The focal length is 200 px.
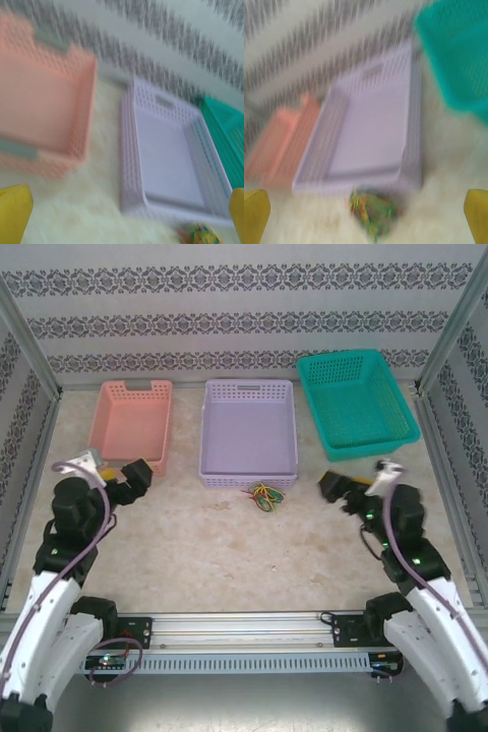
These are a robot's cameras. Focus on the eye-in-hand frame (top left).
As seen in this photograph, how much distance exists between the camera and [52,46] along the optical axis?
437 mm

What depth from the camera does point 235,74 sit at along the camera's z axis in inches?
25.09

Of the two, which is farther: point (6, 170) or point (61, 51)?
point (61, 51)

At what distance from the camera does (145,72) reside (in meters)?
0.620

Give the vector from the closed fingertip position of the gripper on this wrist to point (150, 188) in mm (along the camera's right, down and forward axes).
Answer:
(56, 105, 326)

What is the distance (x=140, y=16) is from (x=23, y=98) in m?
0.340

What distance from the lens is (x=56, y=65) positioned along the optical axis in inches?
18.34

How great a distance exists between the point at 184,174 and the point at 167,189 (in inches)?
3.37

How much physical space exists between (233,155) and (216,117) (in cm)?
12.9

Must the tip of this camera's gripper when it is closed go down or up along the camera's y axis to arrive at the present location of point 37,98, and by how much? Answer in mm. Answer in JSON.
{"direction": "up", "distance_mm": 84}

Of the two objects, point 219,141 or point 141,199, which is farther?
point 219,141

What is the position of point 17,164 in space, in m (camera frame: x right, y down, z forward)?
(-0.148, 0.061, 0.288)

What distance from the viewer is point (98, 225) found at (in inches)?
12.63

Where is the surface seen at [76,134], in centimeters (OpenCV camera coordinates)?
(-8.2, 2.4, 36.9)

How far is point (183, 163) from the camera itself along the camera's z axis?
534 mm

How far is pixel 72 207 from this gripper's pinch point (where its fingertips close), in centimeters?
25.8

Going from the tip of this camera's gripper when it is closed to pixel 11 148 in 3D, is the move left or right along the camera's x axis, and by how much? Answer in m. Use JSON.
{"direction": "left", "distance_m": 0.136}

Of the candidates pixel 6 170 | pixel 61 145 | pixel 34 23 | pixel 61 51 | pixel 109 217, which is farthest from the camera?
pixel 34 23

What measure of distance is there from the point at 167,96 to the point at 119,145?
216 millimetres

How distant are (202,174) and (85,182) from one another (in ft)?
1.052

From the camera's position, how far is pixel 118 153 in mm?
435

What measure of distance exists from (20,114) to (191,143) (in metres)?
0.459

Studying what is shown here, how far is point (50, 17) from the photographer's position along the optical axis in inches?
19.58

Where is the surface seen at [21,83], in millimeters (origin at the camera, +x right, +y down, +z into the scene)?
(-204, -78, 410)

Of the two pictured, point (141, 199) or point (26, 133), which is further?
point (26, 133)

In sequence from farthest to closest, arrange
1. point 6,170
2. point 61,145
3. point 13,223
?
point 61,145 > point 6,170 > point 13,223

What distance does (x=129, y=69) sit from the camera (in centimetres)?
61.2
